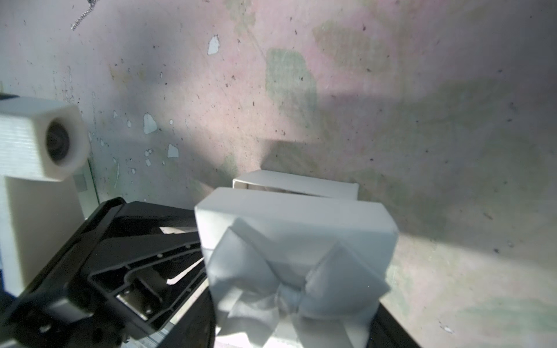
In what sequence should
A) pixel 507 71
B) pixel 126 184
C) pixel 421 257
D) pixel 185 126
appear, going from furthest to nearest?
1. pixel 126 184
2. pixel 185 126
3. pixel 421 257
4. pixel 507 71

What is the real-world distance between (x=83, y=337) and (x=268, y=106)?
15.6cm

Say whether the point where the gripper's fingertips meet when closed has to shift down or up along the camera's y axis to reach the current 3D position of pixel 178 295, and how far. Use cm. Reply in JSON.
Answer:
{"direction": "down", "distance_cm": 1.9}

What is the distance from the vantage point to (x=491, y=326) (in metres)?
0.111

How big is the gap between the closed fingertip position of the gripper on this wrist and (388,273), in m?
0.077

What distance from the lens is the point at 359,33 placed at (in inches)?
4.09

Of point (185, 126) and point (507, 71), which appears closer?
point (507, 71)

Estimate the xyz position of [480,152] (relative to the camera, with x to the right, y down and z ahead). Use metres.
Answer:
(0.097, -0.013, 0.095)

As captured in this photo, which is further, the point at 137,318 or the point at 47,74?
the point at 47,74

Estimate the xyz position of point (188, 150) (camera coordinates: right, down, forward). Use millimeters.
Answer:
(-83, -24, 175)

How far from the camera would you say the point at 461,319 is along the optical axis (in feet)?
0.383

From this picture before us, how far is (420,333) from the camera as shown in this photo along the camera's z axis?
129mm

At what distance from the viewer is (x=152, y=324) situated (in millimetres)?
124

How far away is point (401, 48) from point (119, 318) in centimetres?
20.9

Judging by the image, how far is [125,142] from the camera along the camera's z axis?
0.691ft

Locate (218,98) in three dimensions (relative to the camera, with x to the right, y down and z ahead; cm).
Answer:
(-4.8, -5.8, 15.0)

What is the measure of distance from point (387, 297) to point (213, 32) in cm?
20.9

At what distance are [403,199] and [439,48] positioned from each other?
7.2 cm

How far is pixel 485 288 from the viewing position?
0.354 feet

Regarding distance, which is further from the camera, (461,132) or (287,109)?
(287,109)

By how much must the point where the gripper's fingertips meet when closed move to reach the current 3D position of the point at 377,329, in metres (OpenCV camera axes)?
(0.034, -0.001, -0.026)

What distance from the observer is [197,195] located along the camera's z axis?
18.5cm

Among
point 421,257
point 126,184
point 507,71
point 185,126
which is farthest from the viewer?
point 126,184

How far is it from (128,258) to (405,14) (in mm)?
184

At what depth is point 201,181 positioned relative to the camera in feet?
0.585

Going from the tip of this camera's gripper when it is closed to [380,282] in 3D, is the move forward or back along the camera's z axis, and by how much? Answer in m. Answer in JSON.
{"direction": "back", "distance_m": 0.034}

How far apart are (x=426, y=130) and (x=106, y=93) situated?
285 millimetres
